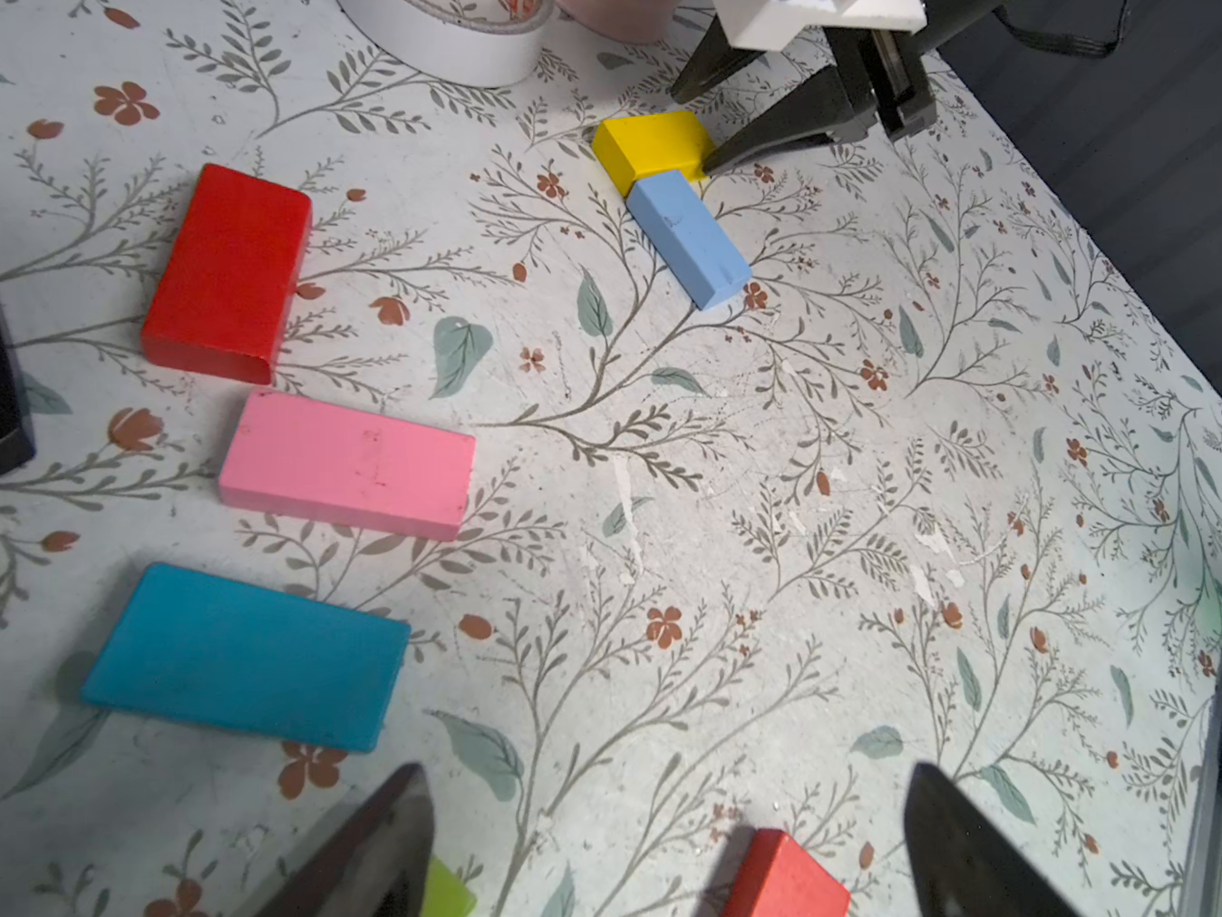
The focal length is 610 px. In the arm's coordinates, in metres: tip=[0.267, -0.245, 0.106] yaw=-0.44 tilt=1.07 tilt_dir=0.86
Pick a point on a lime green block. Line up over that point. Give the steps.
Lime green block: at (442, 910)
Spot straight below the gripper: (520, 812)
Gap right in the image ≈ -0.019 m
Gap up in the image ≈ -0.018 m
Image right, in the arm's axes = (cos(yaw), sin(yaw)) = (cos(-0.44), sin(-0.44)) = (0.905, -0.426)
Image up, in the arm's axes = (-sin(yaw), cos(yaw)) = (0.426, 0.905)
Move = gap right × image right + gap up × image up = -0.019 × (0.905, -0.426) + (-0.018) × (0.426, 0.905) = (-0.025, -0.008) m
Goal = tip + move = (0.267, -0.245) + (-0.025, -0.008) = (0.242, -0.253) m
Length of the move = √((-0.025)² + (-0.008)²) = 0.026 m
Lined up before moving (within 0.02 m)? 0.026 ≥ 0.02, so no
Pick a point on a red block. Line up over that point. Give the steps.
Red block: at (227, 274)
Spot straight below the gripper: (520, 812)
Gap right in the image ≈ -0.104 m
Gap up in the image ≈ 0.125 m
Image right, in the arm's axes = (cos(yaw), sin(yaw)) = (cos(-0.44), sin(-0.44)) = (0.905, -0.426)
Image up, in the arm's axes = (-sin(yaw), cos(yaw)) = (0.426, 0.905)
Move = gap right × image right + gap up × image up = -0.104 × (0.905, -0.426) + 0.125 × (0.426, 0.905) = (-0.041, 0.157) m
Goal = tip + move = (0.267, -0.245) + (-0.041, 0.157) = (0.226, -0.088) m
Length of the move = √((-0.041)² + 0.157²) = 0.162 m
Lined up before moving (within 0.02 m)? 0.162 ≥ 0.02, so no
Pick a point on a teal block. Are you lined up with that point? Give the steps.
Teal block: at (243, 656)
Spot straight below the gripper: (520, 812)
Gap right in the image ≈ -0.072 m
Gap up in the image ≈ 0.029 m
Image right, in the arm's axes = (cos(yaw), sin(yaw)) = (cos(-0.44), sin(-0.44)) = (0.905, -0.426)
Image up, in the arm's axes = (-sin(yaw), cos(yaw)) = (0.426, 0.905)
Move = gap right × image right + gap up × image up = -0.072 × (0.905, -0.426) + 0.029 × (0.426, 0.905) = (-0.053, 0.057) m
Goal = tip + move = (0.267, -0.245) + (-0.053, 0.057) = (0.214, -0.188) m
Length of the move = √((-0.053)² + 0.057²) = 0.078 m
Lined up (within 0.02 m)? 0.078 ≥ 0.02, so no
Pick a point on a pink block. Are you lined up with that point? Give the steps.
Pink block: at (347, 465)
Spot straight below the gripper: (520, 812)
Gap right in the image ≈ -0.061 m
Gap up in the image ≈ 0.078 m
Image right, in the arm's axes = (cos(yaw), sin(yaw)) = (cos(-0.44), sin(-0.44)) = (0.905, -0.426)
Image up, in the arm's axes = (-sin(yaw), cos(yaw)) = (0.426, 0.905)
Move = gap right × image right + gap up × image up = -0.061 × (0.905, -0.426) + 0.078 × (0.426, 0.905) = (-0.022, 0.097) m
Goal = tip + move = (0.267, -0.245) + (-0.022, 0.097) = (0.245, -0.148) m
Length of the move = √((-0.022)² + 0.097²) = 0.099 m
Lined up (within 0.02 m)? 0.099 ≥ 0.02, so no
